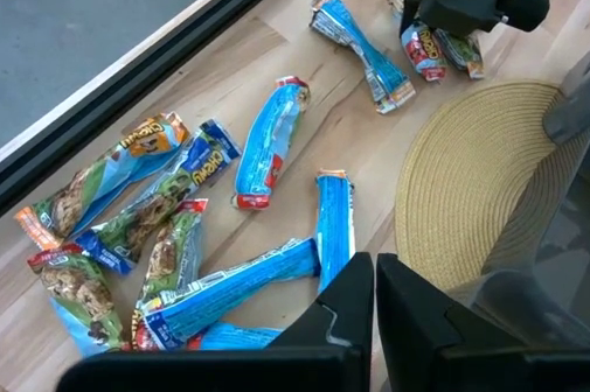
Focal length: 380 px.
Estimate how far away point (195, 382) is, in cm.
3.5
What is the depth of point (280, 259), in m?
0.279
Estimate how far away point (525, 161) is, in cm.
38.8
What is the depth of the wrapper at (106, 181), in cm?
26.9
